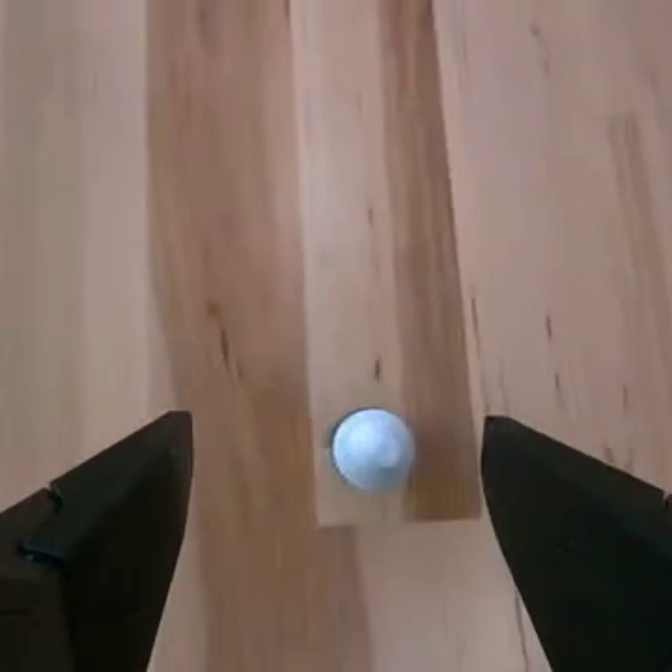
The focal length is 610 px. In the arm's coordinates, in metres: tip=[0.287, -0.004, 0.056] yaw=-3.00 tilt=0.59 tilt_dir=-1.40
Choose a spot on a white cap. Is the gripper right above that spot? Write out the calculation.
White cap: at (374, 439)
Going straight down, the gripper lands at: (344, 452)
Offset right in the picture ≈ 0.005 m
Offset up in the picture ≈ 0.002 m
Picture right, in the arm's axes = (cos(yaw), sin(yaw)) = (cos(-3.00), sin(-3.00)) = (-0.990, -0.141)
Picture up, in the arm's axes = (-sin(yaw), cos(yaw)) = (0.141, -0.990)
Move = offset right × picture right + offset up × picture up = 0.005 × (-0.990, -0.141) + 0.002 × (0.141, -0.990) = (-0.005, -0.003) m
Target = tip + move = (0.287, -0.004) + (-0.005, -0.003) = (0.282, -0.007) m
Length of the move = √((-0.005)² + (-0.003)²) = 0.006 m
Lined up (within 0.02 m)? 0.006 < 0.02, so yes
